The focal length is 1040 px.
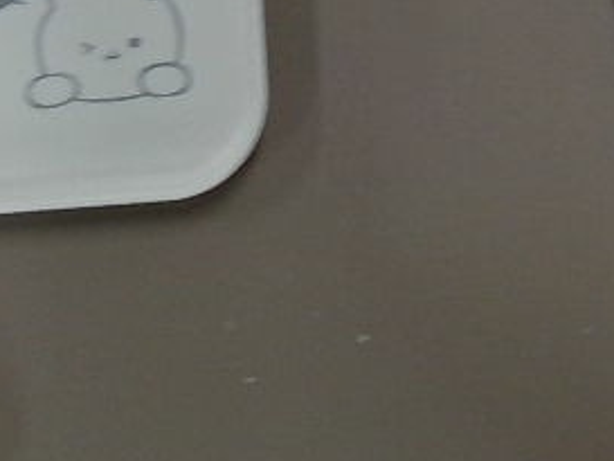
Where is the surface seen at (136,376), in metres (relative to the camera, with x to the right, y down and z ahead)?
(-0.059, 0.050, 0.375)

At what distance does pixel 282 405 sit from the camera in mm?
366

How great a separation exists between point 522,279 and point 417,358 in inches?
1.76

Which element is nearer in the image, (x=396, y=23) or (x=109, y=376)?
(x=396, y=23)

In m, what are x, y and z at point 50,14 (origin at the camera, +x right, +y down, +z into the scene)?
(-0.091, -0.077, 0.372)

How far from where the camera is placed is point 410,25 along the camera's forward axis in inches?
13.74

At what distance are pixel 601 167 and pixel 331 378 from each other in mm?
116

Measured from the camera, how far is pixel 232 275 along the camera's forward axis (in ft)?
1.203

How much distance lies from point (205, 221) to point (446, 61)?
0.100m

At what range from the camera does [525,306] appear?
348 mm

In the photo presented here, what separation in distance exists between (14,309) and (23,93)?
7.7 centimetres

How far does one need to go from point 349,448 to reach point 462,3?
156 mm

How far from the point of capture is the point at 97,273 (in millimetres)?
376

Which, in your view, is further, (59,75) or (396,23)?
(59,75)

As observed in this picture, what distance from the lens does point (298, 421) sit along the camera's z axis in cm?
36.6

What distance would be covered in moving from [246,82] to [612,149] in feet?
0.416

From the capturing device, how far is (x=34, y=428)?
38.4 centimetres

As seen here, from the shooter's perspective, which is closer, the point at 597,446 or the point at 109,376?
the point at 597,446

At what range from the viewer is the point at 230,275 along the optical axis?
0.367 metres

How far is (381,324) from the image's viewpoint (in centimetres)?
35.8

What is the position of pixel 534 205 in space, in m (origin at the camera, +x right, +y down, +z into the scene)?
(0.076, -0.008, 0.345)
